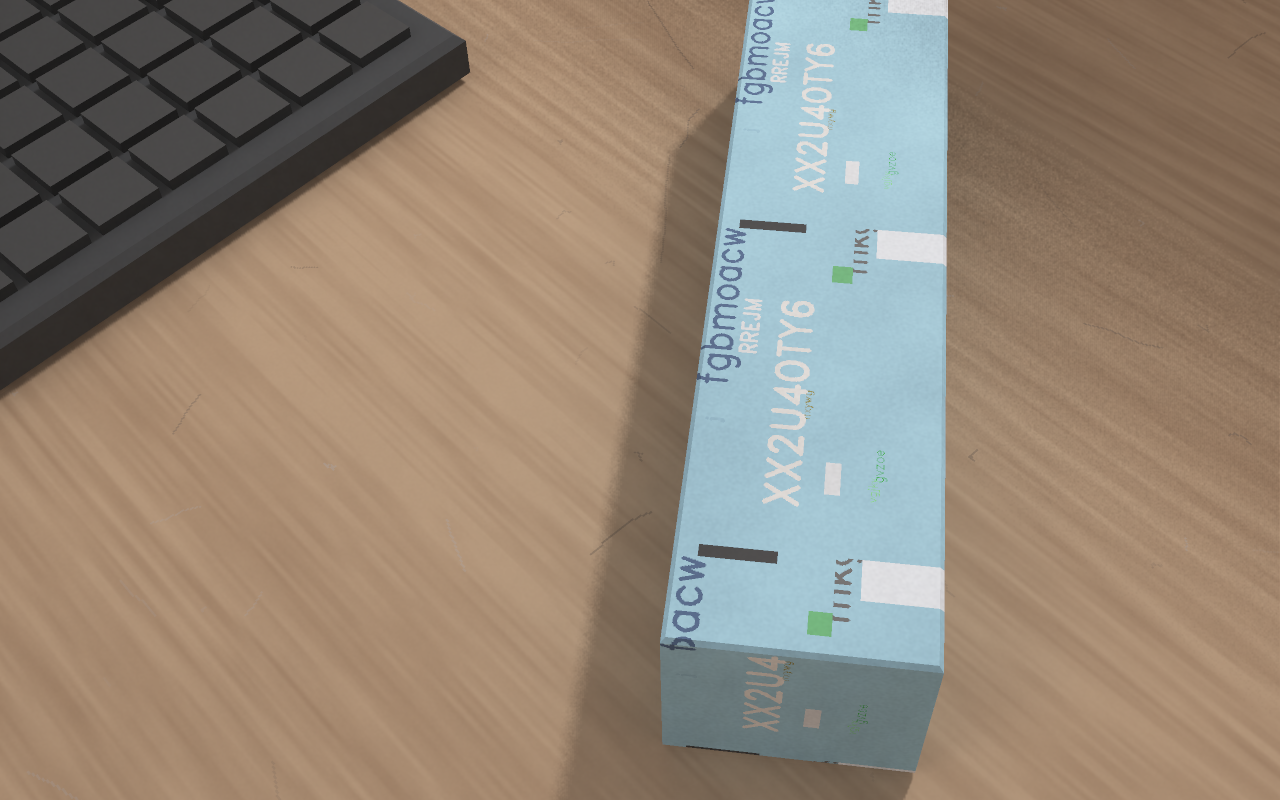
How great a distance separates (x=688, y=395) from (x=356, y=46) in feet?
0.416

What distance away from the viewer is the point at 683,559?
245mm

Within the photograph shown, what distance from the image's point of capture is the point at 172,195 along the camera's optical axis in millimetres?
337

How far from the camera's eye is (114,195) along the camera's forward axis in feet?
1.092

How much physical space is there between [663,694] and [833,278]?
0.087 meters

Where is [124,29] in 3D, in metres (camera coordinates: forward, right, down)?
(0.370, -0.129, -0.092)

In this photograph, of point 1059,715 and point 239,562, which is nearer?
point 1059,715

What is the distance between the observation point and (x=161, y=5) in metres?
0.379

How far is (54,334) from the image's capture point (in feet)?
1.054

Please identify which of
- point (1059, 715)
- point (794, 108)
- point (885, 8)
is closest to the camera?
point (1059, 715)

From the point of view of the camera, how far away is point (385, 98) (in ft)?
1.184

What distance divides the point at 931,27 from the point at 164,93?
18.2cm

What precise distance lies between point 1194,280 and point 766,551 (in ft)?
0.475

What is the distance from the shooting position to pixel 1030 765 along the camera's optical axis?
0.262m

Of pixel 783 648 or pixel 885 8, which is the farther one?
pixel 885 8

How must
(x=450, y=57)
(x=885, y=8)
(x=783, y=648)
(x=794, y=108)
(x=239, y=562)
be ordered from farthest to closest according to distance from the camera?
1. (x=450, y=57)
2. (x=885, y=8)
3. (x=794, y=108)
4. (x=239, y=562)
5. (x=783, y=648)

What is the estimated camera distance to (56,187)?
0.337 meters

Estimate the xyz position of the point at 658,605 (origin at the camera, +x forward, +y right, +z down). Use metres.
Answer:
(0.284, 0.004, 0.039)

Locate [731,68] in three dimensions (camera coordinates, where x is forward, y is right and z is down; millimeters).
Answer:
(382, 24, -85)

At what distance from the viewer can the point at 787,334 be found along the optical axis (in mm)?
275

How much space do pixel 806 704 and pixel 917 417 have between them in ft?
0.179

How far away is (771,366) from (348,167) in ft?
0.464

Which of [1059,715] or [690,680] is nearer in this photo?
[690,680]
